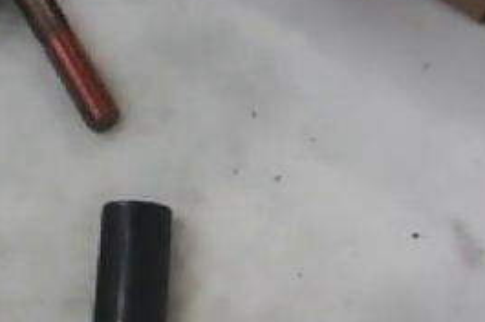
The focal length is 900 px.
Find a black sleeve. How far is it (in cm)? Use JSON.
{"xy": [129, 268], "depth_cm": 20.3}
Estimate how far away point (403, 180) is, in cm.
22.0
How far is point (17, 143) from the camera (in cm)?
22.6
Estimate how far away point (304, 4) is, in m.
0.230
